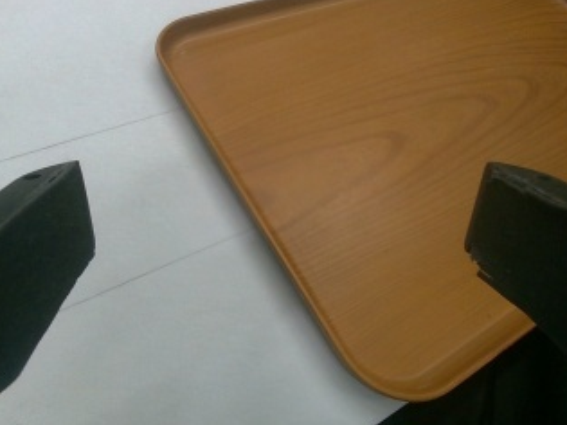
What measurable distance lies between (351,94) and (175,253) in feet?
0.522

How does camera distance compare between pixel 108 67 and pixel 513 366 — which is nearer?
pixel 513 366

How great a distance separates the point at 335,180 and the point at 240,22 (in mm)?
143

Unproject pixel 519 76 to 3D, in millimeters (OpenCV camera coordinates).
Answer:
(178, -103, 309)

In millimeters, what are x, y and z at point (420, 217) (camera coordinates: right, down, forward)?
(77, 3, 227)

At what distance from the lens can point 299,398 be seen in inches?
6.69

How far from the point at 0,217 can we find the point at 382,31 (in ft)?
1.013

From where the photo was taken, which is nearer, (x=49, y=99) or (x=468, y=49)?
(x=49, y=99)

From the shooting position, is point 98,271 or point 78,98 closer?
point 98,271

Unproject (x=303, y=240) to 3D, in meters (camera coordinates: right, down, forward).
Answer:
(0.010, 0.015, 0.206)

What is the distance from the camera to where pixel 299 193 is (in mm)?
220

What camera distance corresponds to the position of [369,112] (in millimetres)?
261

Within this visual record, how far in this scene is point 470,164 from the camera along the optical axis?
25.4cm

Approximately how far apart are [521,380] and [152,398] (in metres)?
0.167

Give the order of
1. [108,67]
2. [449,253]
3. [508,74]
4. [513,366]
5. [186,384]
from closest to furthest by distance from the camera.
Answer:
[186,384], [513,366], [449,253], [108,67], [508,74]

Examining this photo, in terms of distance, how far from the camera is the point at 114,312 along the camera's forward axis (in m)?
0.172

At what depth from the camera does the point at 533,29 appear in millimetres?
344

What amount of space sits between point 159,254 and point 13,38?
18.2 cm

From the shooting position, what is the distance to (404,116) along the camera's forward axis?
26.5 centimetres

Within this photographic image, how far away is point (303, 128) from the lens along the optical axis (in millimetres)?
244

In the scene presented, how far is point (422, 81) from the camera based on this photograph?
0.938ft

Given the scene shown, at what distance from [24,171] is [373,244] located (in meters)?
0.190

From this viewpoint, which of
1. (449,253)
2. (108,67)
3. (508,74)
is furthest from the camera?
(508,74)
